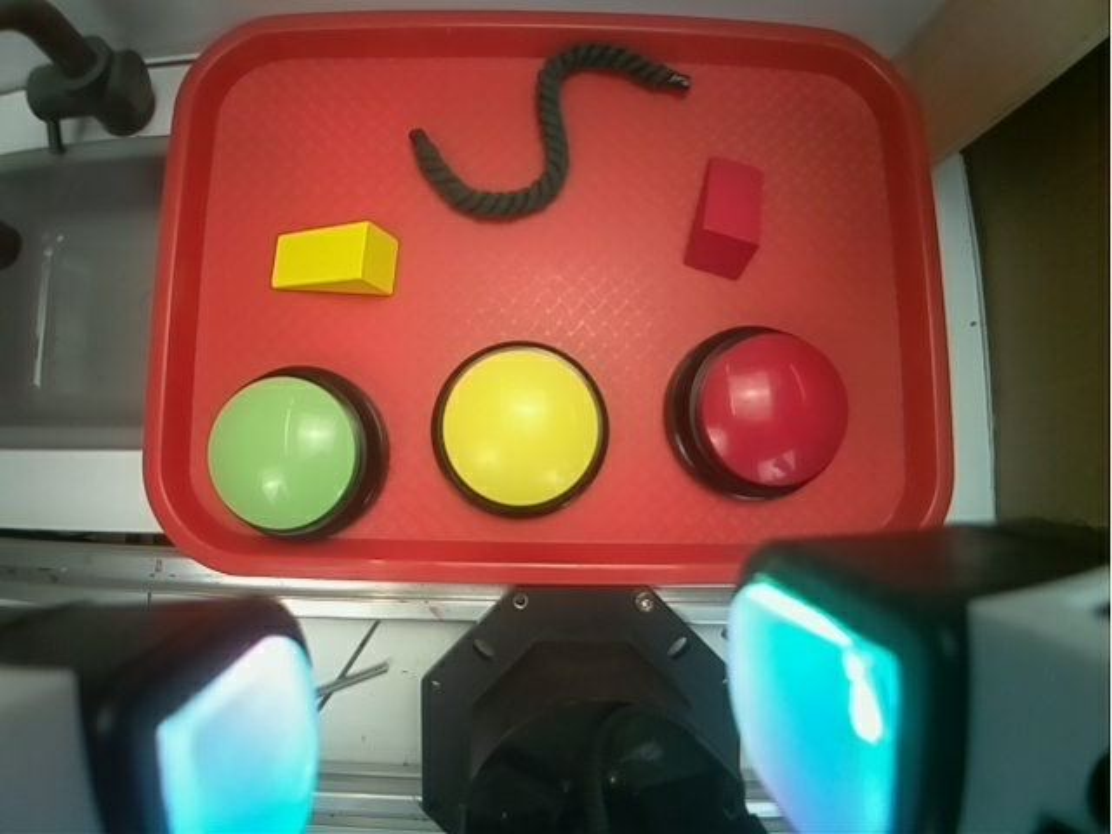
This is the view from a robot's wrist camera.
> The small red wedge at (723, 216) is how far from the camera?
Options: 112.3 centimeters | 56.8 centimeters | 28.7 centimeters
28.7 centimeters
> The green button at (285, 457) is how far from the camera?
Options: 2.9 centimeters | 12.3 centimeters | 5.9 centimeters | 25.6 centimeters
25.6 centimeters
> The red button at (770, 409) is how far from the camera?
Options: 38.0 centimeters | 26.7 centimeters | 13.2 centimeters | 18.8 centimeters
26.7 centimeters
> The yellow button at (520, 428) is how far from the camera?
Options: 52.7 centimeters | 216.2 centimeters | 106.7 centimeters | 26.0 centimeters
26.0 centimeters
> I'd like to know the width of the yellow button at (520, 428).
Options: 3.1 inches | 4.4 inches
3.1 inches
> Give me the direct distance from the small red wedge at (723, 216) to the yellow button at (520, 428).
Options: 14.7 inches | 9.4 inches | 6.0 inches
6.0 inches
